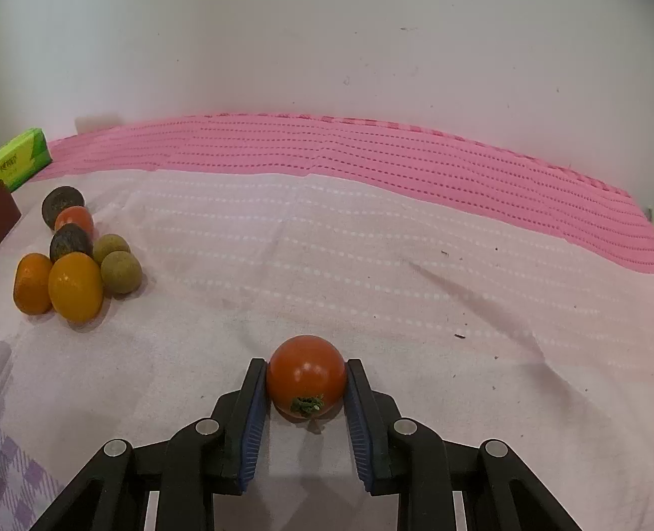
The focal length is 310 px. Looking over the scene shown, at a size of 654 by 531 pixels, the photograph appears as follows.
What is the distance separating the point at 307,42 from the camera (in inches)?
11.14

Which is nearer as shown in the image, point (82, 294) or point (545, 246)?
point (82, 294)

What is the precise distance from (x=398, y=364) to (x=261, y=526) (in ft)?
0.293

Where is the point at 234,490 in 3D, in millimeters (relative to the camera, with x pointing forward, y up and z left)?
(59, -55, 22)

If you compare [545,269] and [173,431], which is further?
[545,269]

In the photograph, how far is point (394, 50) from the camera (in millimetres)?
275

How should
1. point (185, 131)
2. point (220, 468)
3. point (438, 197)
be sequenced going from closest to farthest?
1. point (220, 468)
2. point (438, 197)
3. point (185, 131)

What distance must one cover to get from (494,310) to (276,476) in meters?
0.137

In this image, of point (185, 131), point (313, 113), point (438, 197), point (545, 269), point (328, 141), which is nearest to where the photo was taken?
point (545, 269)

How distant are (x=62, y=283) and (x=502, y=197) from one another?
32.9cm

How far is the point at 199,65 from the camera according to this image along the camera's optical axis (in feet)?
1.010

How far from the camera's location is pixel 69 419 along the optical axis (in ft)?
0.311

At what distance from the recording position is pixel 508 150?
32.2 centimetres

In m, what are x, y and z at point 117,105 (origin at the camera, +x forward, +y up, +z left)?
(0.346, 0.253, 0.309)

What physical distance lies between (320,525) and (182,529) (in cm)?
6.7

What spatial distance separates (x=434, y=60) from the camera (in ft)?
0.899

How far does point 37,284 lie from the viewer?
120 mm

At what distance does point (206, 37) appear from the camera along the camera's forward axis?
28.2 cm

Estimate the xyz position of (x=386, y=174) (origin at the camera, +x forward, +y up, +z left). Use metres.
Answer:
(0.248, 0.076, -0.050)

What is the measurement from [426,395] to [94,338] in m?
0.169

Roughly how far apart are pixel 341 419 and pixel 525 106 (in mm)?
384

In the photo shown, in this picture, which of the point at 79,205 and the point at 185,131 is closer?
the point at 79,205

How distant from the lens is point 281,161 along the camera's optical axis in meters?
0.255
